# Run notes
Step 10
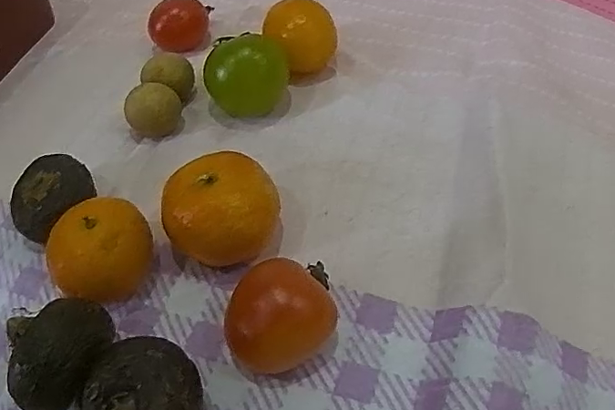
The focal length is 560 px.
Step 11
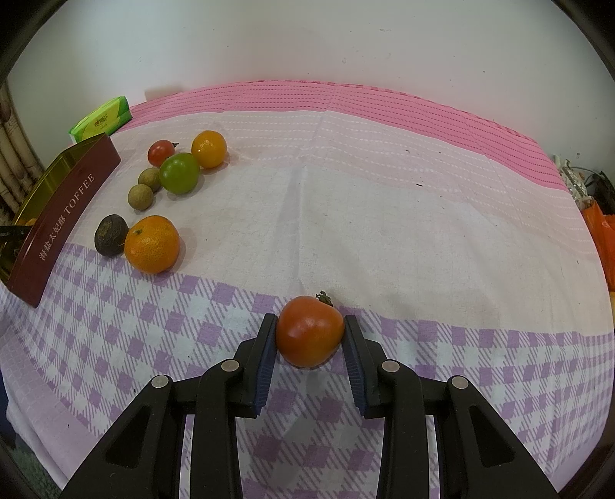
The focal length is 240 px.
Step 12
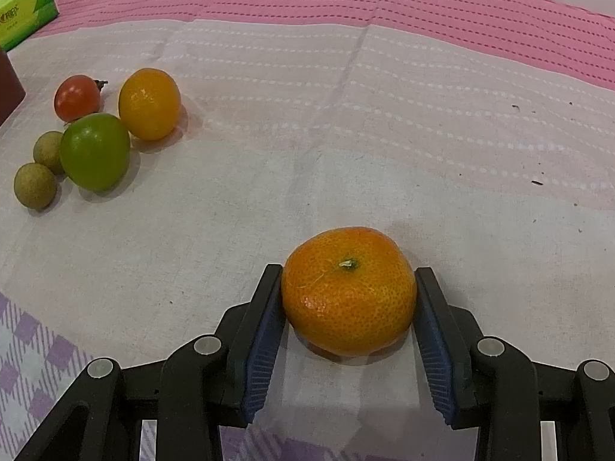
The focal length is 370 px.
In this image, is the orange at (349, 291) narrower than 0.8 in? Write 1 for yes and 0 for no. 0
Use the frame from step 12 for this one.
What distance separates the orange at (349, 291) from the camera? approx. 3.7 in
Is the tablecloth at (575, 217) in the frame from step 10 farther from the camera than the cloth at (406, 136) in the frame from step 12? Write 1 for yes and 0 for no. 1
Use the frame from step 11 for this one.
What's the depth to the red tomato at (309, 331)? approx. 3.9 in
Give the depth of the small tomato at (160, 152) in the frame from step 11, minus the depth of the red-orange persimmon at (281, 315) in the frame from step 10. 1.3 in
